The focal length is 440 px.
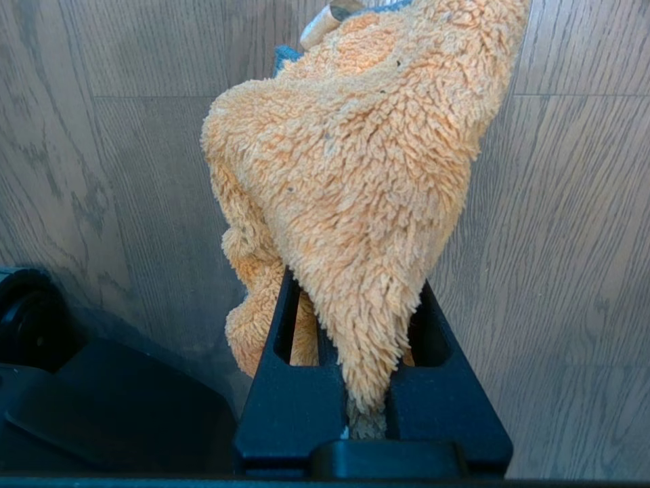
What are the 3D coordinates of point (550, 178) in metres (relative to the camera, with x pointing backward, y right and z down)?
(-0.429, 0.219, -0.064)

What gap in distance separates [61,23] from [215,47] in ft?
0.440

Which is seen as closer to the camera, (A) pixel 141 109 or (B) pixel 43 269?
(A) pixel 141 109

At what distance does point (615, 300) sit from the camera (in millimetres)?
493

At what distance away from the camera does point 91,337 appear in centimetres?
52.2

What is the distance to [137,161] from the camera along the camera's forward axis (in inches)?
16.62

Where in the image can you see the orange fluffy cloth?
(351, 156)

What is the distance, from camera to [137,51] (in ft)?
1.234

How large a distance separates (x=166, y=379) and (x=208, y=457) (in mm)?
106

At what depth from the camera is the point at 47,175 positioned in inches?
16.91

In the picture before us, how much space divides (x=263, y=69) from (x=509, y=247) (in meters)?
0.305

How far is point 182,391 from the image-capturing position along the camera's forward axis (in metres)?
0.512

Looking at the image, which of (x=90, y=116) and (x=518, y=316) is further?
(x=518, y=316)

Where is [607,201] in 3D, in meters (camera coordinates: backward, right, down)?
(-0.440, 0.281, -0.042)

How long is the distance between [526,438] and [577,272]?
0.260 m

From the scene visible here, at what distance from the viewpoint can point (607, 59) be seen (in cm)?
38.0

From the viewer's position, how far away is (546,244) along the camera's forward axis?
1.515ft
